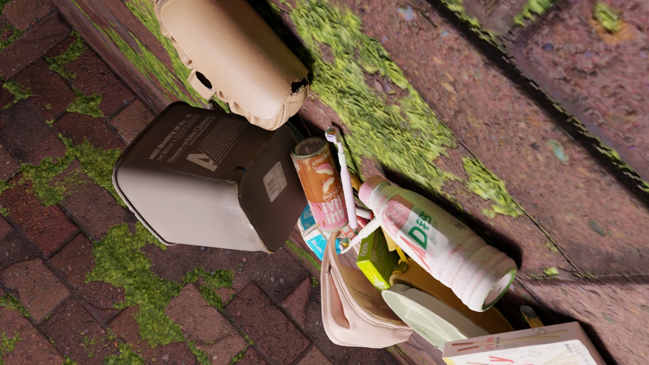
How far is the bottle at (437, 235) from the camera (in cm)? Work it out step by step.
Edges: (366, 180), (503, 294)
Real size: about 20.3 cm
Size in pixels = sqrt((503 - 366)^2 + (294 - 180)^2) = 178 px
Focal length: about 470 px
Distance = focal length * real size / size in pixels = 470 * 20.3 / 178 = 53.6 cm
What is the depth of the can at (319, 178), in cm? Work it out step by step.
Edges: (305, 138), (338, 230)
Real size: about 14.8 cm
Size in pixels = sqrt((338 - 305)^2 + (230 - 138)^2) = 98 px
Distance = focal length * real size / size in pixels = 470 * 14.8 / 98 = 71.0 cm
